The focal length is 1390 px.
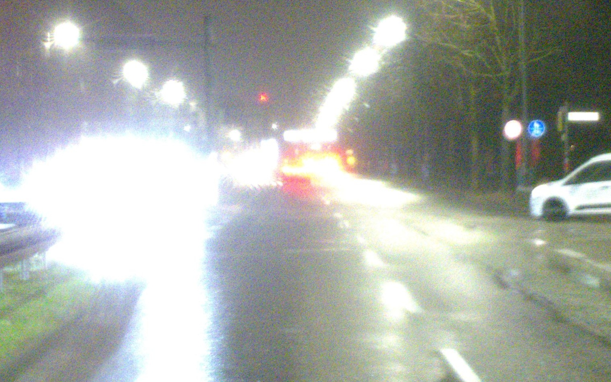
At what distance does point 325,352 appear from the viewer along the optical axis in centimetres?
1139

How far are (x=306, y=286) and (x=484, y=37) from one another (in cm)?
3982

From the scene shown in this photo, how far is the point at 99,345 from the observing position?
39.3 feet

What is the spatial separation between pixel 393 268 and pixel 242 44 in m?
23.1

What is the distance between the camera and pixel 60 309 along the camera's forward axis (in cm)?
1259

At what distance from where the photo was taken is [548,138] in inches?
2070

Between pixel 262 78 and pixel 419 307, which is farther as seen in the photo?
pixel 262 78

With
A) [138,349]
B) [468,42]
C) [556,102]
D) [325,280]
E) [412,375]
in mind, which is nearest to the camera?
[412,375]

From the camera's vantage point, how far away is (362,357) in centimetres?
1125

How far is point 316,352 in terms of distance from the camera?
11.4 meters

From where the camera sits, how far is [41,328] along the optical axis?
37.6 ft

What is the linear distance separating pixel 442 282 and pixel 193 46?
25.7m

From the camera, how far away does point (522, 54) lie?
5269 centimetres

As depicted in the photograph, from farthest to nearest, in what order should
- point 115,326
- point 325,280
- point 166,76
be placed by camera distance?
point 166,76 > point 325,280 > point 115,326

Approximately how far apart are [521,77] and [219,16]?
17.3 m

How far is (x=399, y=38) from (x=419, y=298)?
52353 millimetres

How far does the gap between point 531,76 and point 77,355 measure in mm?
42905

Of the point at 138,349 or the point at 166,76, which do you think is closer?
the point at 138,349

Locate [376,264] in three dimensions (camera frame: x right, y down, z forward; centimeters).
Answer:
(107, 109, 2093)

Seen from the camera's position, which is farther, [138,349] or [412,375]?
[138,349]

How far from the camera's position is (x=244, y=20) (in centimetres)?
4202

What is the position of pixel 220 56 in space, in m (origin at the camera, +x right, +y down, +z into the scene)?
(-2.79, -4.37, 45.39)

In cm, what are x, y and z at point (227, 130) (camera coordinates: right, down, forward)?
(-237, -183, 4225)
